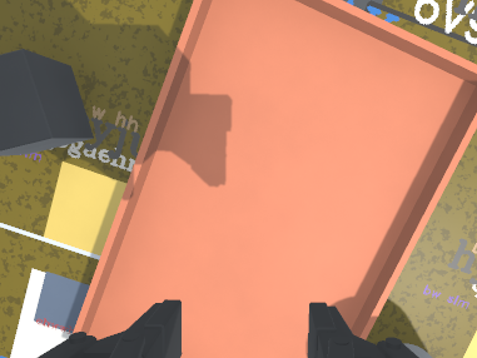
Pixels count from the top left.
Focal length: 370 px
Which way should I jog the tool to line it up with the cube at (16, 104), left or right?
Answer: Left!
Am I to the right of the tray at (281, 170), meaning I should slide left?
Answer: no
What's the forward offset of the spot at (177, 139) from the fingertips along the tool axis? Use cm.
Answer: 11.9 cm more.
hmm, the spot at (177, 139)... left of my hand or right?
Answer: The answer is left.
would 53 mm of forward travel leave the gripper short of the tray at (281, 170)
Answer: yes
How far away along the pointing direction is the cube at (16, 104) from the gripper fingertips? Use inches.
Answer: I'd say 2.9 in.
